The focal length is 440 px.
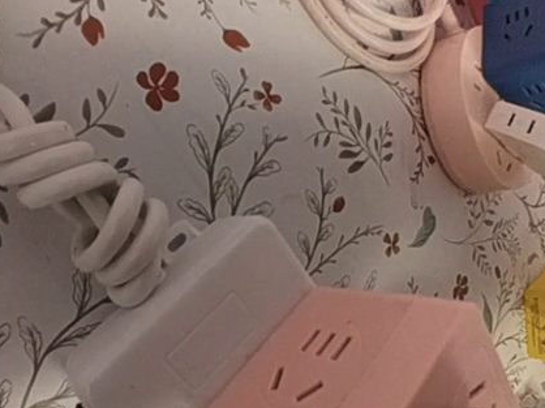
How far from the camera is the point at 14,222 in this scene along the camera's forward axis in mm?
120

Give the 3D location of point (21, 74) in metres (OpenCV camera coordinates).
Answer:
(-0.080, -0.042, 0.123)

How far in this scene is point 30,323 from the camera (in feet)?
0.393

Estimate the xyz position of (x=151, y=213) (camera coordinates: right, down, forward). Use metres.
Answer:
(-0.031, 0.002, 0.112)

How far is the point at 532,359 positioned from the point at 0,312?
0.358 m

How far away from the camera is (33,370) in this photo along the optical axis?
11.8 cm

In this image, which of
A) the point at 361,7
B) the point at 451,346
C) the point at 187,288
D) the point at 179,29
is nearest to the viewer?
the point at 451,346

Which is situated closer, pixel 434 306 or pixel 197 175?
pixel 434 306

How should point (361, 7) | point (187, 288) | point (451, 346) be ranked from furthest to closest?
point (361, 7)
point (187, 288)
point (451, 346)

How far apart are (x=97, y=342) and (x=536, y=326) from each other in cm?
30.6

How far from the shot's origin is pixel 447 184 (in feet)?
0.788

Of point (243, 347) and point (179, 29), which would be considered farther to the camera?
point (179, 29)

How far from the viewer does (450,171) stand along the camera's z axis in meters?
0.235

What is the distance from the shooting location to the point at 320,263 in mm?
184

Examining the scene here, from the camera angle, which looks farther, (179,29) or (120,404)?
(179,29)

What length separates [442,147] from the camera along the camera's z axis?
0.744 ft

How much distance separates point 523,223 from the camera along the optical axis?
11.67 inches

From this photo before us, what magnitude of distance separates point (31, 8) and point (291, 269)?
0.398ft

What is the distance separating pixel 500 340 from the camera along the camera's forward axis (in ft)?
0.880

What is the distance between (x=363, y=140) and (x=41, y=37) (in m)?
0.144

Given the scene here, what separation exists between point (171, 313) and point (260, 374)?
0.028 m

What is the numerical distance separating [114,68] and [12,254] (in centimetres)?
7.0

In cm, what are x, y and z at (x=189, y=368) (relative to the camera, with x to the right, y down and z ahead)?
(-2.2, 4.3, 10.9)
